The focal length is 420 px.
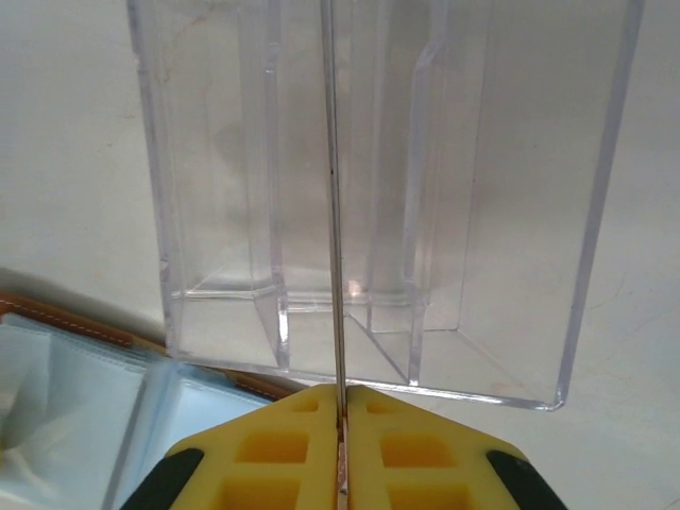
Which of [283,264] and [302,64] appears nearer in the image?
[302,64]

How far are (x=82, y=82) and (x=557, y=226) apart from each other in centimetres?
17.1

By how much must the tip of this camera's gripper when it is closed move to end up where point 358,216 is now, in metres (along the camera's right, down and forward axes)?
(0.006, -0.047, 0.055)

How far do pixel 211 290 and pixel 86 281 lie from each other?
0.161ft

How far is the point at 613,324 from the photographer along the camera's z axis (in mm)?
158

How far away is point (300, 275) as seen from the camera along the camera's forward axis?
15.6cm

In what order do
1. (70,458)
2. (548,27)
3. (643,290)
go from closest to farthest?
(548,27) < (643,290) < (70,458)

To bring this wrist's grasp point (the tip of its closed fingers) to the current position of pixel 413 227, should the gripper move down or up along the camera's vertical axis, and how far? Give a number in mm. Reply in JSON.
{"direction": "up", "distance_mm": 43}

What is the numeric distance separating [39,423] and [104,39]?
152 mm

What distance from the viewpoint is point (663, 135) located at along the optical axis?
5.41 inches

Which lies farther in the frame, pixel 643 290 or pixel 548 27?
pixel 643 290

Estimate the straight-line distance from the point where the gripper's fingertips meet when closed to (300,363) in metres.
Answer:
0.08

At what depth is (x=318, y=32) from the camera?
13.2 cm

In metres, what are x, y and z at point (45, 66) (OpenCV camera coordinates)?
(-0.097, -0.063, 0.137)

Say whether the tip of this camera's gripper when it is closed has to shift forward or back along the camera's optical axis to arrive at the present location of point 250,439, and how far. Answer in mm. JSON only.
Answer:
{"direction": "back", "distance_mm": 24}

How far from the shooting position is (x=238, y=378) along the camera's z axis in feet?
0.56

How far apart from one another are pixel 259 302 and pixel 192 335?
31mm

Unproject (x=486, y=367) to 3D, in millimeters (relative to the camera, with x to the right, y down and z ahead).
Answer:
(59, 45, 165)

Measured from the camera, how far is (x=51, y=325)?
0.16m

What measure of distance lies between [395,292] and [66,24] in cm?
14.3

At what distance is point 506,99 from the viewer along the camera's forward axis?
0.446ft

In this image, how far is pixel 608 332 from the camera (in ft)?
0.52

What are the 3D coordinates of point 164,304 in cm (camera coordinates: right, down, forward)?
(-6.8, 1.9, 16.2)

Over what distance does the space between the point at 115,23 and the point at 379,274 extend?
12.1 cm

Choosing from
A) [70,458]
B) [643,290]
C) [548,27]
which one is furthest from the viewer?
[70,458]

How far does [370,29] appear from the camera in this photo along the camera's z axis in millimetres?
131

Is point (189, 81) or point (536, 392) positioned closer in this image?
point (189, 81)
